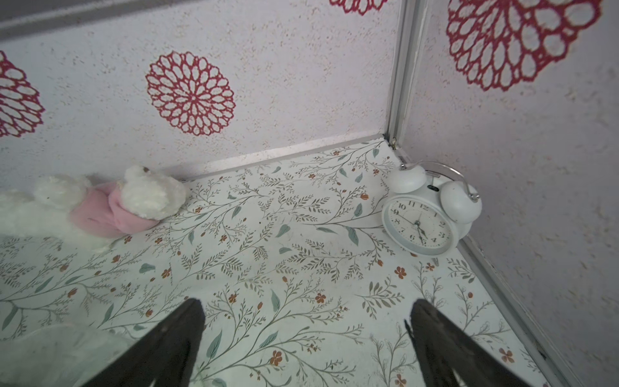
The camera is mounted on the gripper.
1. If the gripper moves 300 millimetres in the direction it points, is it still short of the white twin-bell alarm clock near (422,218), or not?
Nope.
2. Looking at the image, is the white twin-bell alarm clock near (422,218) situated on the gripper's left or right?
From what I can see, right.
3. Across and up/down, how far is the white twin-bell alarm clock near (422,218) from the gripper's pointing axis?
It's 163 millimetres to the right and 86 millimetres down in the gripper's frame.
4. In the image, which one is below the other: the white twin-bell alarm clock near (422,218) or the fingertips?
The fingertips appear below the white twin-bell alarm clock near (422,218) in the image.
